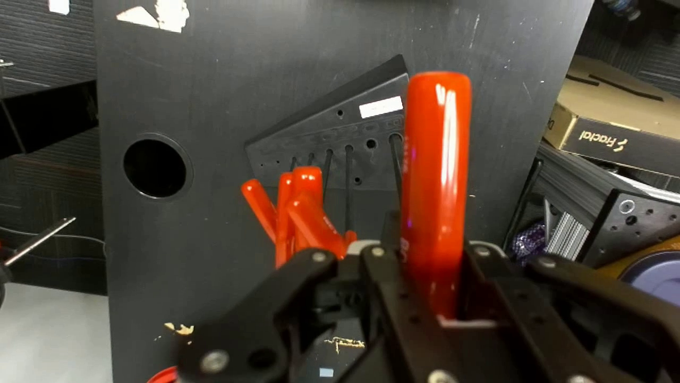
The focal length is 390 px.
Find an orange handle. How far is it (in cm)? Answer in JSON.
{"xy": [439, 176], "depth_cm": 12.3}
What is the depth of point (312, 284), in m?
0.111
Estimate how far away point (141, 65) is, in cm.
41.2
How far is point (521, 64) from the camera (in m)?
0.414
